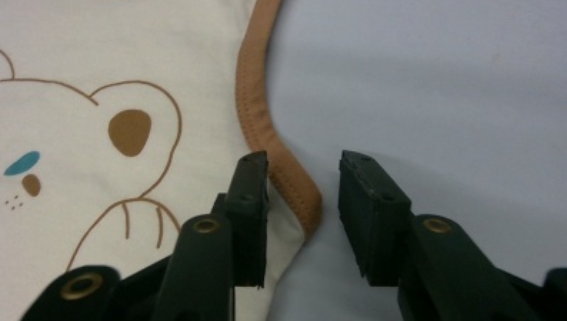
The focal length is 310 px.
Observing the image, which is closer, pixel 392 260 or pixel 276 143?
pixel 392 260

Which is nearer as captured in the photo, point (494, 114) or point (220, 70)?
point (494, 114)

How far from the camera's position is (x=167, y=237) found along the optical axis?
0.384 feet

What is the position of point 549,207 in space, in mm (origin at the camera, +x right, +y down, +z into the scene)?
(84, 15, 100)

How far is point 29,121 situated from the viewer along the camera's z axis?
0.146 m

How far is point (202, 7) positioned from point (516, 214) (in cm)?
15.4

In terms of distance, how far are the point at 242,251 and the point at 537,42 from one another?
131 millimetres

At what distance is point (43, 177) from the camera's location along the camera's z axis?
13.5cm

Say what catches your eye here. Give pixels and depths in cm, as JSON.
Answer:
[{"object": "bodysuit", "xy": [83, 73], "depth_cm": 15.0}]

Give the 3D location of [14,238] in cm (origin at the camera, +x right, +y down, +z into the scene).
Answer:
(-11.3, 3.3, 12.8)

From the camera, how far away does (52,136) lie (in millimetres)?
141

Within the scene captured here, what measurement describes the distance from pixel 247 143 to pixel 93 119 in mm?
76

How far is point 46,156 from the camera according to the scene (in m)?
0.138

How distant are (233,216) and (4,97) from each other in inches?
6.35

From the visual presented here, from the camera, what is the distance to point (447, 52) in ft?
0.396

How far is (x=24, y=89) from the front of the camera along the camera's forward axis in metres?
0.153

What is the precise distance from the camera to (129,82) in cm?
14.3

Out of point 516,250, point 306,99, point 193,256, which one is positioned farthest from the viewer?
point 306,99
